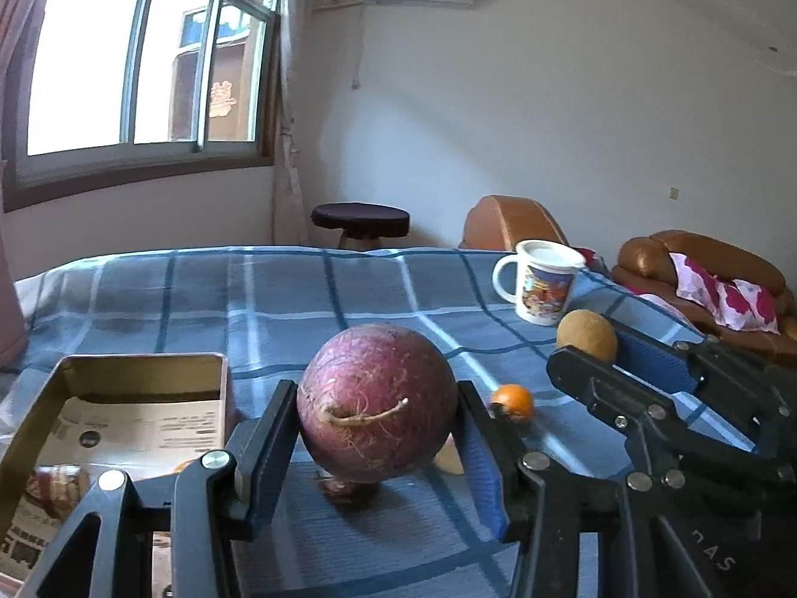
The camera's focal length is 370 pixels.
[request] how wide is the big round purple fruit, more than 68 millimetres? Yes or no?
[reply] no
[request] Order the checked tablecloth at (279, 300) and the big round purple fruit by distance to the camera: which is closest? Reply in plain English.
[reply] Of the big round purple fruit and the checked tablecloth, the one nearer the lens is the big round purple fruit.
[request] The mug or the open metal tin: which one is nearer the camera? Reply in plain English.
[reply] Of the open metal tin and the mug, the one nearer the lens is the open metal tin.
